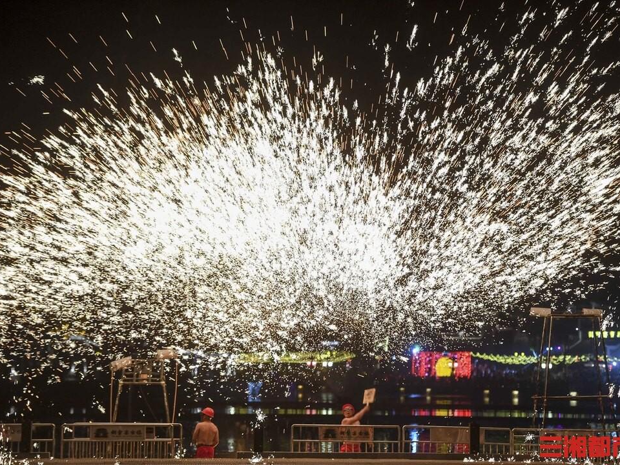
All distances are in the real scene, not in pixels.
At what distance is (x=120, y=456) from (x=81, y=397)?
23.7 meters

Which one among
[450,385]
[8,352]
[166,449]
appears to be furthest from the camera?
[450,385]

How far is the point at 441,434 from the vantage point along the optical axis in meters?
15.4

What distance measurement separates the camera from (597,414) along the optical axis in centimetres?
3516

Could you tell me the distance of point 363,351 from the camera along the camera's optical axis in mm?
58573

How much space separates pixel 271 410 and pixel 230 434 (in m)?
11.4

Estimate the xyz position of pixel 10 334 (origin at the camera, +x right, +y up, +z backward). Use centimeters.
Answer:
(-1680, -575, -4273)

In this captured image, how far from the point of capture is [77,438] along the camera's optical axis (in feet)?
47.0

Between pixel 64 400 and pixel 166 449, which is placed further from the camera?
pixel 64 400

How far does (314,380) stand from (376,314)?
7306 mm

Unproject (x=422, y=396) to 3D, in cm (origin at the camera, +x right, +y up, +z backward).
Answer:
(728, -1065, -4912)

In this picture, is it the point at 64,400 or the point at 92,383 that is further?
the point at 92,383

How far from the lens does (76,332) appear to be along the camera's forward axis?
41114mm

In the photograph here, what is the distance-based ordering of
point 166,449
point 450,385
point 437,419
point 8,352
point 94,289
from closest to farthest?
point 166,449 < point 437,419 < point 94,289 < point 8,352 < point 450,385

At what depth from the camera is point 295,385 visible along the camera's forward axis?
51.4 metres

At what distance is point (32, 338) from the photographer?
4344 centimetres

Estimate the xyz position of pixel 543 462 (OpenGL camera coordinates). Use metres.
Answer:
(4.35, -4.29, -14.06)

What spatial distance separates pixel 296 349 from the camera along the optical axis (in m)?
58.4

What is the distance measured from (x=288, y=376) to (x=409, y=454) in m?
45.4

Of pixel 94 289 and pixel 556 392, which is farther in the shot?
pixel 556 392

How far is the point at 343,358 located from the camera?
5975 centimetres

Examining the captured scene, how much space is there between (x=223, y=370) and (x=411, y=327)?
26.0 metres

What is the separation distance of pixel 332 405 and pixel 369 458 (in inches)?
940
